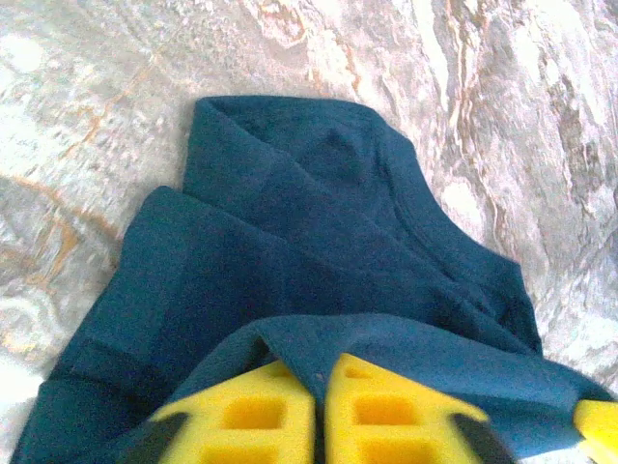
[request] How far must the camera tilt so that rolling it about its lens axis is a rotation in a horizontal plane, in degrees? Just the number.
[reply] 32
